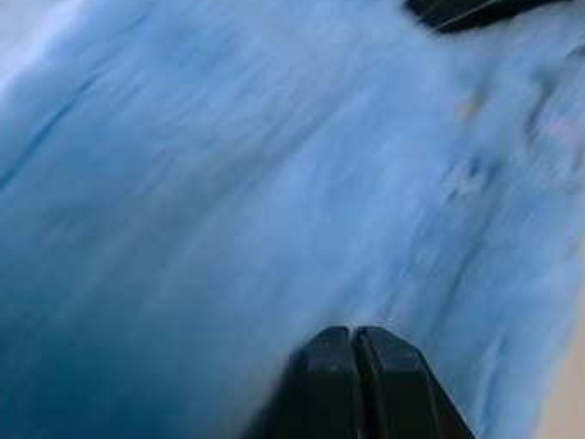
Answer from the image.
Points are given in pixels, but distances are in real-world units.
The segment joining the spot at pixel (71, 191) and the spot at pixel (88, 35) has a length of 3.3 centimetres.
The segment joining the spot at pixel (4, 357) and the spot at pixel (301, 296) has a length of 5.0 centimetres.
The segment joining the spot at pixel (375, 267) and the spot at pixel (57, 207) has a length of 5.9 centimetres.
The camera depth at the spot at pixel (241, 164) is 13.2 centimetres.
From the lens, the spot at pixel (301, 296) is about 12.1 centimetres away.
